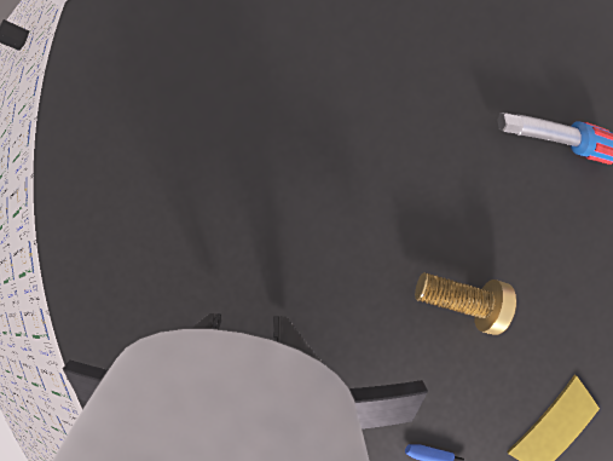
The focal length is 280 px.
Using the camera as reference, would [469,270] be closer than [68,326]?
Yes

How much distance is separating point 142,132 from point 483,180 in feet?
0.605

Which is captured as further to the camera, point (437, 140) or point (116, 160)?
point (116, 160)

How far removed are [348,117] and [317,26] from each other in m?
0.060

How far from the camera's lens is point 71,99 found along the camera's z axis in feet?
0.494

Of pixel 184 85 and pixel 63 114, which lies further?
pixel 63 114

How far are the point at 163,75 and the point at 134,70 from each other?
1.23 inches

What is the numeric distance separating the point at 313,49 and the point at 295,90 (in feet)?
0.088

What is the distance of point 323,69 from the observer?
0.120 m

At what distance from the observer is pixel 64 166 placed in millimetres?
150

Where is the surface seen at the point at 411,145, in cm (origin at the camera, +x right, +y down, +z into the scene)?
(4.8, -3.8, 11.5)

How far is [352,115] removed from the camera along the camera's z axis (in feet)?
0.389

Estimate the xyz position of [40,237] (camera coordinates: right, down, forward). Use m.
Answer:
(-0.226, 0.002, 0.156)

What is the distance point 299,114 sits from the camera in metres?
0.122

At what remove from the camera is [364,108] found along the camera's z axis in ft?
0.386

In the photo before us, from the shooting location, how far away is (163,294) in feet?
0.438

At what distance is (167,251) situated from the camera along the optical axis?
0.436ft
